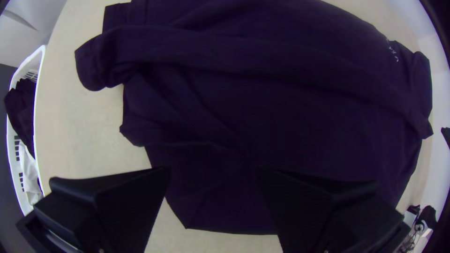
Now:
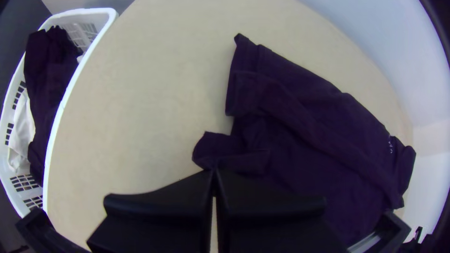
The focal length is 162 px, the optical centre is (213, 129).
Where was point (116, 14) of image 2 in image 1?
[45, 47]
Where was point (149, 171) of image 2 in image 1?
[82, 164]
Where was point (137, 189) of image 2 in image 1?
hidden
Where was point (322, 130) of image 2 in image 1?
[231, 45]
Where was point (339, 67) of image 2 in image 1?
out of view
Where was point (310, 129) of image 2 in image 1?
[201, 50]
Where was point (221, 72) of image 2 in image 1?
hidden
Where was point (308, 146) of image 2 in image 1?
[218, 76]
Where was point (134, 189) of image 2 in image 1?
hidden
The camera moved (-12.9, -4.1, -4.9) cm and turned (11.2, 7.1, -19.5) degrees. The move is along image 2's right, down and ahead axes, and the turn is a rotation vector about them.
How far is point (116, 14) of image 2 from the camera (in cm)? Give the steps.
Match in image 1: (45, 47)
Lens distortion: too large to triangulate
Depth ≈ 21.6 cm
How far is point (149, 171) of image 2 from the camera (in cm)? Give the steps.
Match in image 1: (82, 164)
Lens distortion: too large to triangulate
Depth ≈ 18.1 cm
